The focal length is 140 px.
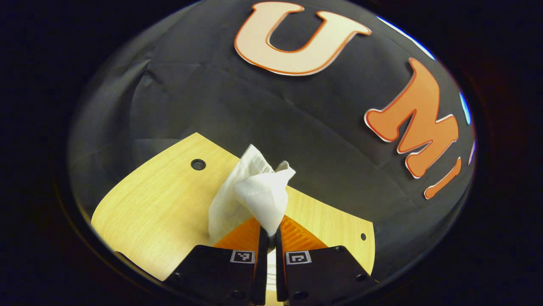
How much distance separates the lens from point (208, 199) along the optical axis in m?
0.345

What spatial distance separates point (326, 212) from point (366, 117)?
421 mm

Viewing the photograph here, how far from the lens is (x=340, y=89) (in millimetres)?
242

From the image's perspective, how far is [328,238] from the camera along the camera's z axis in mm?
378

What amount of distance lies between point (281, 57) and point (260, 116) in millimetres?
182

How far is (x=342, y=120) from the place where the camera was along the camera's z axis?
28.4 centimetres

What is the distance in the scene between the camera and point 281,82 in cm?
27.8

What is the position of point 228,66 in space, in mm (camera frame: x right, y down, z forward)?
(-108, -258, 266)

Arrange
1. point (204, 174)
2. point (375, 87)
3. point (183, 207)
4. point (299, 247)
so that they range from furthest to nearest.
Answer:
point (204, 174) → point (183, 207) → point (375, 87) → point (299, 247)

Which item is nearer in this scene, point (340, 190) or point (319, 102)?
point (319, 102)

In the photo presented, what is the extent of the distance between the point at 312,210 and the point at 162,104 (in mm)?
707

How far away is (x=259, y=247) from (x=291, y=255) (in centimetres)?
2.4

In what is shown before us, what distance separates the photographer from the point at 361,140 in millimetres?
297

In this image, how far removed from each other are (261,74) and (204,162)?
361 millimetres

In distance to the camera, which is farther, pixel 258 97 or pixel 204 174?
pixel 204 174

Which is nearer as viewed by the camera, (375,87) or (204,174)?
(375,87)

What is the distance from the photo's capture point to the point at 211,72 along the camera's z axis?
0.278 metres

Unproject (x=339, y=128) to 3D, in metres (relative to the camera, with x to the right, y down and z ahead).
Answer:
(0.169, -0.076, 0.298)

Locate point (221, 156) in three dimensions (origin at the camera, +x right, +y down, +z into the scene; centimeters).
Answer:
(-18.5, 0.3, 48.2)

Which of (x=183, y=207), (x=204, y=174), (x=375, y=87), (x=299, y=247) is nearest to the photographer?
(x=299, y=247)

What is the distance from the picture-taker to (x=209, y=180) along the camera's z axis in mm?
394

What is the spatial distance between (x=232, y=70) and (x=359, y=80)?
1.005ft

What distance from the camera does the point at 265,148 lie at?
0.407m
